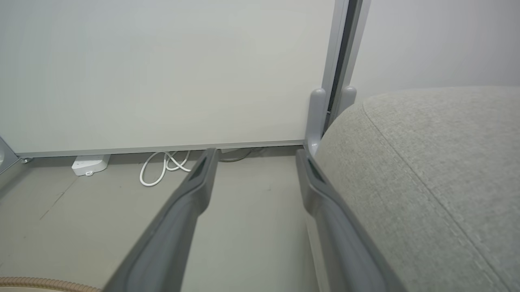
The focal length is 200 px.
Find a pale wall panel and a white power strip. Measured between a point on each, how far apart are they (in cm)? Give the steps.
Pale wall panel: at (162, 73), depth ≈ 46.5 cm
White power strip: at (89, 166), depth ≈ 61.1 cm
Difference in the image plane ≈ 38.7 cm
Depth difference = 61.1 − 46.5 = 14.6 cm
Straight-line distance = √(difference in the image plane² + depth difference²) = √(38.7² + 14.6²) = 41.4 cm
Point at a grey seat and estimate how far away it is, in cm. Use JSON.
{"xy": [426, 170], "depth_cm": 14.3}
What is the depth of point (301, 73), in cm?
48.3
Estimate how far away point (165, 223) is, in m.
0.065
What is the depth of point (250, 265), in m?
0.401
